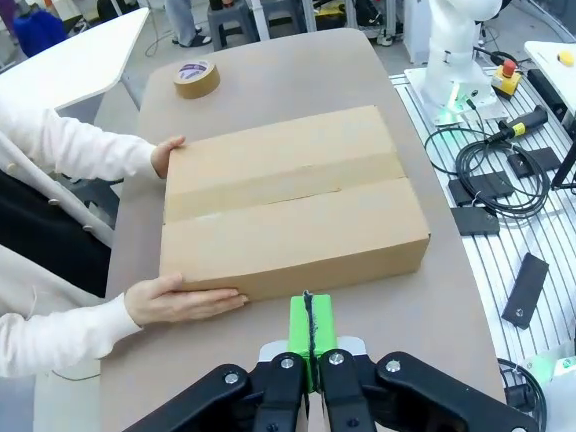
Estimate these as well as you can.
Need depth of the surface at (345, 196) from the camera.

I'd estimate 47.4 cm.

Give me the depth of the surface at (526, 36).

The surface at (526, 36) sits about 222.8 cm away.

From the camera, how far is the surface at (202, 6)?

Around 296.6 cm.

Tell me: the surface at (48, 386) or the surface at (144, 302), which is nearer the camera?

The surface at (144, 302), it seems.

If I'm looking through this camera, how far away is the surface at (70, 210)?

57.7 cm.

